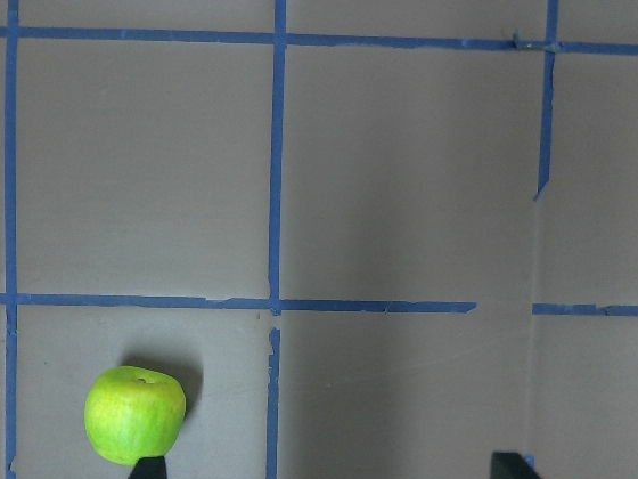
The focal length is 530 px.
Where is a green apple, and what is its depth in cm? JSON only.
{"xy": [136, 405], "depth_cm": 41.8}
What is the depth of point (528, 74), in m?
0.476
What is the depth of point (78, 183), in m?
0.477
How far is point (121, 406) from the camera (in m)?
0.417
